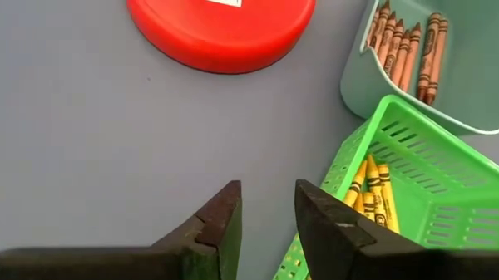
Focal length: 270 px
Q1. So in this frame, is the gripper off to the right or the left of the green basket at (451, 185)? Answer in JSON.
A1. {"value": "left"}

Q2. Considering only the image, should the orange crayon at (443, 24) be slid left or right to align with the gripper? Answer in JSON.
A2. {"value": "left"}

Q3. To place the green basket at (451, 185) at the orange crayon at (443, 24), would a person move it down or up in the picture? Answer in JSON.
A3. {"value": "up"}

